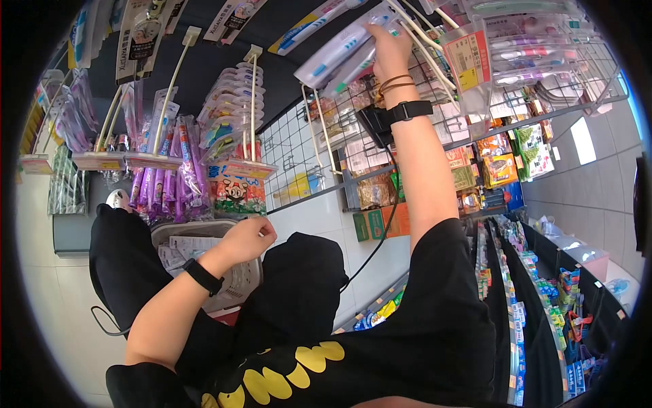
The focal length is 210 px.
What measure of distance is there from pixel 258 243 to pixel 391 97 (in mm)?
292

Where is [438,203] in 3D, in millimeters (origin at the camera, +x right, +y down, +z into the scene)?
(138, -1, 247)

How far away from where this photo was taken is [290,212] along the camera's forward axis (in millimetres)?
1766

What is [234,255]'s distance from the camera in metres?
0.255

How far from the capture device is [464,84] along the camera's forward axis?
0.448ft

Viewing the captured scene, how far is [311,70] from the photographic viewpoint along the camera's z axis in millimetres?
302

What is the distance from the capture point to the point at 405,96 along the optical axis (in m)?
0.247

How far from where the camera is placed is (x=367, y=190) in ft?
5.101

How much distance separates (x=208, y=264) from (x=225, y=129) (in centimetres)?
25.6

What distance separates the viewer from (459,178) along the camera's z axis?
3.759 feet

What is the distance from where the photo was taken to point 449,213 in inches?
9.69

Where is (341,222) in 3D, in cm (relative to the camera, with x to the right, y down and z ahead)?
(6.7, 13.9, 156.1)

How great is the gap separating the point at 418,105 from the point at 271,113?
1.912 ft

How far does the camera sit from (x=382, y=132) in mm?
296

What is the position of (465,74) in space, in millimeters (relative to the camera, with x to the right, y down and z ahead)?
(113, -109, 124)

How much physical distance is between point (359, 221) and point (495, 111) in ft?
4.420

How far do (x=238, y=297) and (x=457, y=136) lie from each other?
73.5 centimetres

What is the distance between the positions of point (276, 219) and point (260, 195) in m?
1.295
